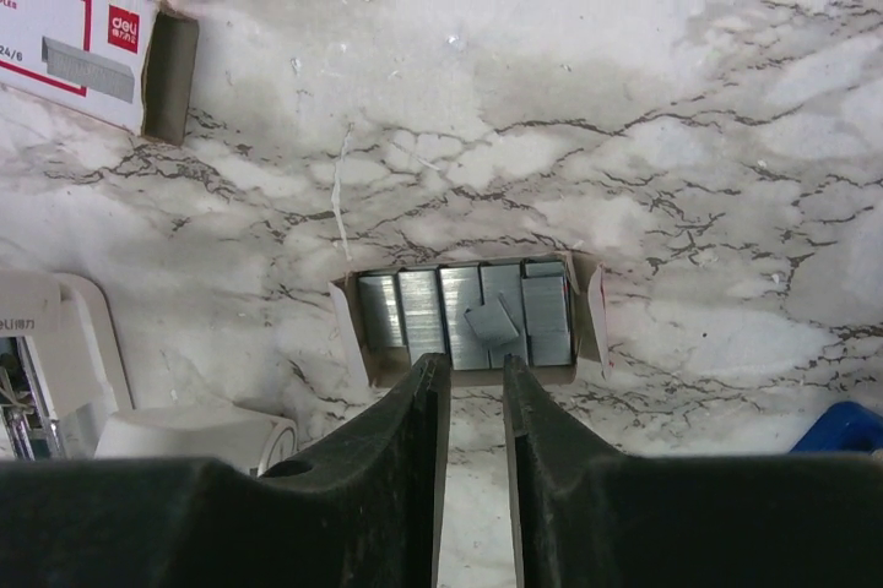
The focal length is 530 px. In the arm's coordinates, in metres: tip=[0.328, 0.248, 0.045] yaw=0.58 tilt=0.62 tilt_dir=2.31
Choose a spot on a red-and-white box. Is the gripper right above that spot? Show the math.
Red-and-white box: at (95, 54)
Spot straight below the gripper: (484, 339)
Offset right in the picture ~ -0.107 m
Offset up in the picture ~ 0.086 m
Picture right, in the arm's axes = (cos(yaw), sin(yaw)) = (cos(0.58), sin(0.58)) = (0.836, 0.548)
Picture up, in the arm's axes = (-sin(yaw), cos(yaw)) = (-0.548, 0.836)
Move = offset right * picture right + offset up * picture up = -0.107 * (0.836, 0.548) + 0.086 * (-0.548, 0.836) = (-0.137, 0.013) m
New position = tip + move = (0.328, 0.248) + (-0.137, 0.013) = (0.191, 0.261) m
Distance to move = sqrt((-0.137)**2 + 0.013**2) = 0.138 m
Lined up (within 0.02 m)? 0.138 >= 0.02, so no
